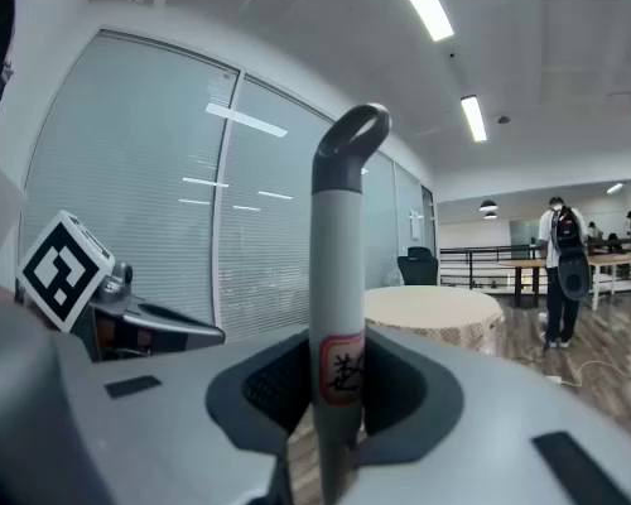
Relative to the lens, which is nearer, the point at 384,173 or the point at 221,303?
the point at 221,303

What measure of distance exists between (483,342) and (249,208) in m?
1.48

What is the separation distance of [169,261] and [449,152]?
4685mm

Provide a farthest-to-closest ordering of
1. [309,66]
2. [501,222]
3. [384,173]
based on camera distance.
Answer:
[501,222] → [384,173] → [309,66]

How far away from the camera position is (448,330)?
0.71 m

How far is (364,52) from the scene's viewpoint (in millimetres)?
1554

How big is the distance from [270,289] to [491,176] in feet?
14.41

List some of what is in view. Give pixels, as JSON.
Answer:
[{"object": "grey tubular handle", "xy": [341, 270]}]

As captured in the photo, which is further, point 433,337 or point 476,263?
point 476,263

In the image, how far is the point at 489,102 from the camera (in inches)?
70.64

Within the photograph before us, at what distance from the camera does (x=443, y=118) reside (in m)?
2.42

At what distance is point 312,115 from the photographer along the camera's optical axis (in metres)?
1.44

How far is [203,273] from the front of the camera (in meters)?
1.00

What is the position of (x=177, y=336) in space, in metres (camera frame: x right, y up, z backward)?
(-0.128, -0.079, -0.155)

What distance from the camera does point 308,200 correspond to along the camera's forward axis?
144.2 centimetres

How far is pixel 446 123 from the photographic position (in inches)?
96.62

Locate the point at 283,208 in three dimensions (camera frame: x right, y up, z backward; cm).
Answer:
(-22.8, 29.9, -130.8)

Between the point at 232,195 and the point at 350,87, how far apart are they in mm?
2017
